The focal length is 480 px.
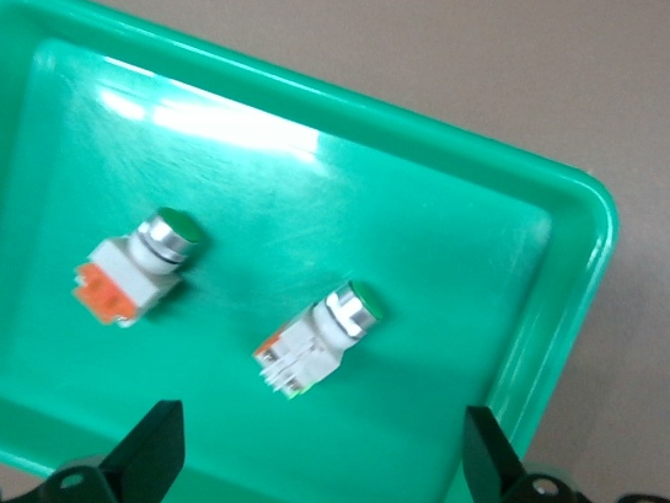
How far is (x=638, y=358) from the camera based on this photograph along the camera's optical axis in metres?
0.25

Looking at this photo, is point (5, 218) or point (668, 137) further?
point (5, 218)

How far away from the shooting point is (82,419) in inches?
11.50

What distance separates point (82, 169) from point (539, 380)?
0.888ft

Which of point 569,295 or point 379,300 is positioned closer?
point 569,295

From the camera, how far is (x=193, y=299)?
0.902ft

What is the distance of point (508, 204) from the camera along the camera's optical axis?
24.9 cm

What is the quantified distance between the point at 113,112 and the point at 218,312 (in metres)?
0.12

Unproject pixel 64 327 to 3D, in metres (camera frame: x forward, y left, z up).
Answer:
(0.286, 0.159, -0.045)

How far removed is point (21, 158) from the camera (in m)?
0.27

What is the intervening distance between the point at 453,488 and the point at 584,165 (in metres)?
0.19

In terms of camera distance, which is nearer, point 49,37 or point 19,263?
point 49,37

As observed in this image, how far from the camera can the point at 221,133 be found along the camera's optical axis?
0.853 feet

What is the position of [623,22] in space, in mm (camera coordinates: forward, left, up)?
(233, -146, 115)

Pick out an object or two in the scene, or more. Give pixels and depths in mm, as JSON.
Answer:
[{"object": "green tray", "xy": [473, 235], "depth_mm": 253}, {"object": "orange-red block", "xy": [134, 269], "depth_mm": 243}]

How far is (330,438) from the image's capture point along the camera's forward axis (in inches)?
10.94

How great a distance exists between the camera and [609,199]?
8.59 inches

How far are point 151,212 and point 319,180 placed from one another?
9.6 cm
